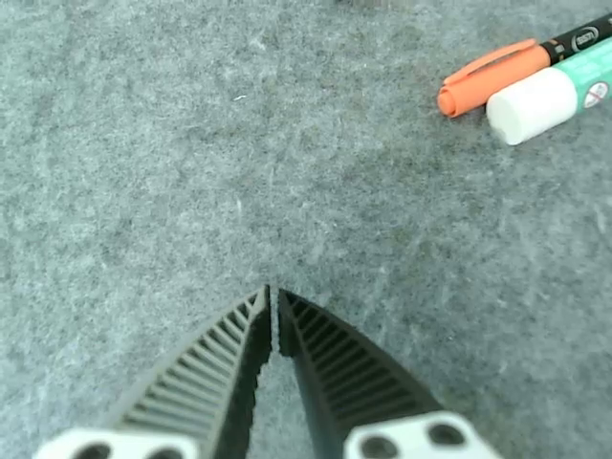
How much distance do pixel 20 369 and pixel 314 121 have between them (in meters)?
0.139

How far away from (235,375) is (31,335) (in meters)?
0.104

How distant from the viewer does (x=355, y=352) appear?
10.0 cm

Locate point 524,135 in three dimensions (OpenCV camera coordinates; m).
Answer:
(0.074, -0.032, 0.147)

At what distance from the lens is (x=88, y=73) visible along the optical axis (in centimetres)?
18.1

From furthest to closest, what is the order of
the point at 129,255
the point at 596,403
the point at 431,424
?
the point at 129,255, the point at 596,403, the point at 431,424

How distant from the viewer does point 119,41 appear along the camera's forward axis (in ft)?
0.603

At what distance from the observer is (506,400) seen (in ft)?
0.452

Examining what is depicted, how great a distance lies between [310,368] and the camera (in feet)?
0.313

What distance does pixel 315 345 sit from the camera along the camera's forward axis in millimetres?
104

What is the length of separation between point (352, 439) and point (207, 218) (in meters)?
0.107

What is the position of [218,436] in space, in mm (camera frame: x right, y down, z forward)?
(-15, 36, 76)

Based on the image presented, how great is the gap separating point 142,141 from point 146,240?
0.041 metres

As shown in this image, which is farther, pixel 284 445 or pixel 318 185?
pixel 318 185

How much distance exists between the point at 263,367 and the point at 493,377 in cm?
7.5

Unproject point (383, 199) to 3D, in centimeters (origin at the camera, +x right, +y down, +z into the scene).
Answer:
(2.9, -1.1, 15.7)

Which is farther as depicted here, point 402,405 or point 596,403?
point 596,403

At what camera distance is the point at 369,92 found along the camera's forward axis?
168 millimetres

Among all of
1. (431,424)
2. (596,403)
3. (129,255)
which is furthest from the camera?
(129,255)

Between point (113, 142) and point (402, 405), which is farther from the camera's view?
point (113, 142)

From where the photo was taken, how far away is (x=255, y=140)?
0.167 meters

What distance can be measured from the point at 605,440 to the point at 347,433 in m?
0.107

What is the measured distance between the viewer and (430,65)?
16.9 cm
